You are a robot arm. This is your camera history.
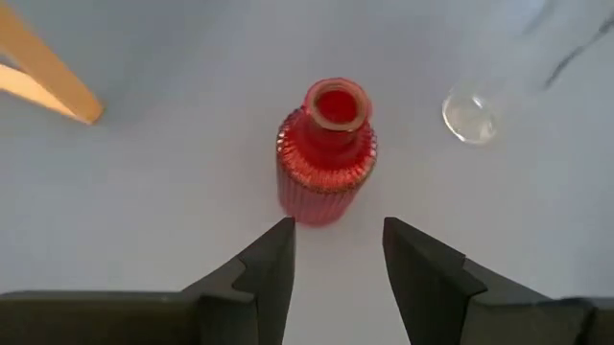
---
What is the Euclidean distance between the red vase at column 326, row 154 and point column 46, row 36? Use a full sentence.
The distance from the red vase at column 326, row 154 to point column 46, row 36 is 31.5cm.

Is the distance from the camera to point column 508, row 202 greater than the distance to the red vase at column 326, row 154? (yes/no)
Yes

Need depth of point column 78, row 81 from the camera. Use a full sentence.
The distance between the lens and point column 78, row 81 is 23.0cm.

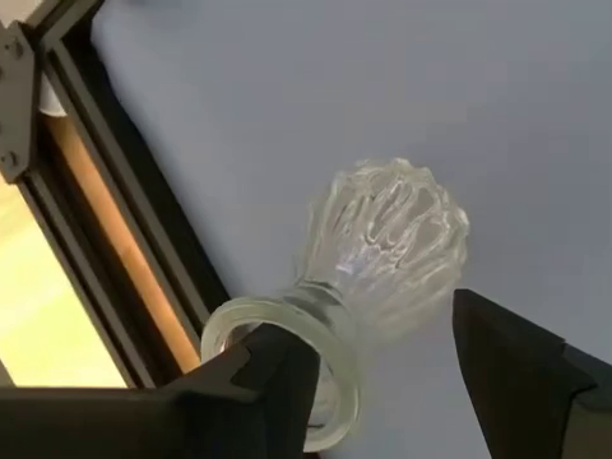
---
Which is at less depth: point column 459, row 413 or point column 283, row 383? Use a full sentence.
Measured from the camera, the closer of point column 459, row 413 and point column 283, row 383 is point column 283, row 383.

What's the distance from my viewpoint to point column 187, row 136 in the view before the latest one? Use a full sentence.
The depth of point column 187, row 136 in the view before the latest one is 26.4cm.

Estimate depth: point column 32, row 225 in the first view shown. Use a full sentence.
Along the camera's viewing axis, point column 32, row 225 in the first view shown is 22.9cm out.

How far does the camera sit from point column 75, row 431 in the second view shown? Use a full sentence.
The depth at point column 75, row 431 in the second view shown is 3.8cm.

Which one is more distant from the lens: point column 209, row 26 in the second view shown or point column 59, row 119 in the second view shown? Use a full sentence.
In terms of distance to the camera, between point column 209, row 26 in the second view shown and point column 59, row 119 in the second view shown the larger belongs to point column 59, row 119 in the second view shown.

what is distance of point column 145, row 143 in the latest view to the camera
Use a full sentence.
The depth of point column 145, row 143 in the latest view is 21.7cm.

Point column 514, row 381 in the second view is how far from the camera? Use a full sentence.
The camera sees point column 514, row 381 in the second view at a depth of 7.0cm.

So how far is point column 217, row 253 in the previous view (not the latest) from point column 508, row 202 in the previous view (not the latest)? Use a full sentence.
The real-world distance between point column 217, row 253 in the previous view (not the latest) and point column 508, row 202 in the previous view (not the latest) is approximately 24.4cm.

